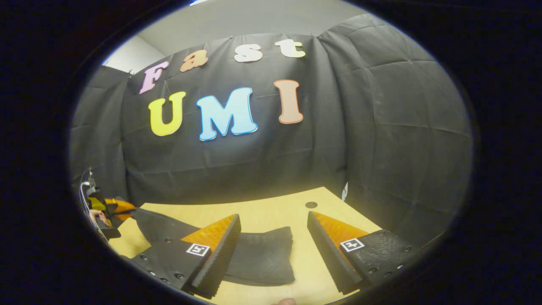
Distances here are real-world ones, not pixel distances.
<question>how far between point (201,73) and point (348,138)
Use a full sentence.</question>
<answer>Point (201,73) and point (348,138) sit about 41.8in from each other.</answer>
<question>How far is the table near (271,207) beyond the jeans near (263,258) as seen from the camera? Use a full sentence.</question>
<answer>The distance from the camera to the table near (271,207) exceeds that to the jeans near (263,258) by 14.4in.</answer>
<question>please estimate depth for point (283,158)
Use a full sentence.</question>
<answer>The z-distance from the camera to point (283,158) is 33.2in.</answer>
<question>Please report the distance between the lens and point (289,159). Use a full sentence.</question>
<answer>The camera is separated from point (289,159) by 33.3in.</answer>
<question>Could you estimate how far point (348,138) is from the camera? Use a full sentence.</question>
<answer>From the viewpoint of this photo, point (348,138) is 28.9in away.</answer>
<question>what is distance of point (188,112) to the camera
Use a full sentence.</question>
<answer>The range from the camera to point (188,112) is 28.5in.</answer>
